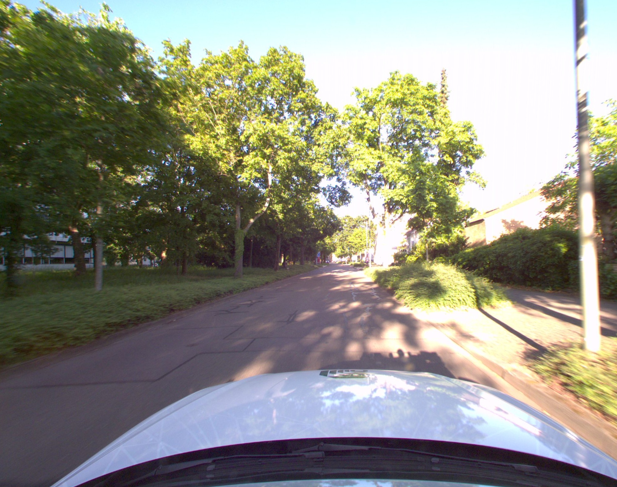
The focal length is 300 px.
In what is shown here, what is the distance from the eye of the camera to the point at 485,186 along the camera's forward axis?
19.4 m

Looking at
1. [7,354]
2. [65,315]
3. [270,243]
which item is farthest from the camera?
[270,243]

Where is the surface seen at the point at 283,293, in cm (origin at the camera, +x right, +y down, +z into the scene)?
(-112, 243, 1464)

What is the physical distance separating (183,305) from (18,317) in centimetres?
439

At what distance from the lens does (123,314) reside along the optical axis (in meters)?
7.33

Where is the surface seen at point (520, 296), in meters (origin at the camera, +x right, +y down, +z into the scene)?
(7.10, 1.72, 9.07)

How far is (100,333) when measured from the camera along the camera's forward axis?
6548mm

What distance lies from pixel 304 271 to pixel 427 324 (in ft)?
105

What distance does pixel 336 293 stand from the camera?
13439 mm

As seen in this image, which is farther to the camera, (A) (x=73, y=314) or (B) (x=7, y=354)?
(A) (x=73, y=314)

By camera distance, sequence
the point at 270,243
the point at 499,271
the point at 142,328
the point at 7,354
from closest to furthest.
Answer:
the point at 7,354 → the point at 142,328 → the point at 499,271 → the point at 270,243

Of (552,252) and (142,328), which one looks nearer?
(142,328)

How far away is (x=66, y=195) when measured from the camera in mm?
11702

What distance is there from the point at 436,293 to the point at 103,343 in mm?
8123

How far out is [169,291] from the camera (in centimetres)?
1018

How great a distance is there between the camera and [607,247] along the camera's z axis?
7780 millimetres

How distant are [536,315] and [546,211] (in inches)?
354

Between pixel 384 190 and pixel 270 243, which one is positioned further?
pixel 270 243

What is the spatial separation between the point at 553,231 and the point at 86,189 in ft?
55.9

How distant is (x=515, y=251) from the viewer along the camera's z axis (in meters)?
11.2

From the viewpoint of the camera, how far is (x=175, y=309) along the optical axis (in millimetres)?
9579

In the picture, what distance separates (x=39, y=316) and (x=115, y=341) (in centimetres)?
135

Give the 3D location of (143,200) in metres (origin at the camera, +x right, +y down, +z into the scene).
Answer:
(-8.39, -2.14, 16.45)
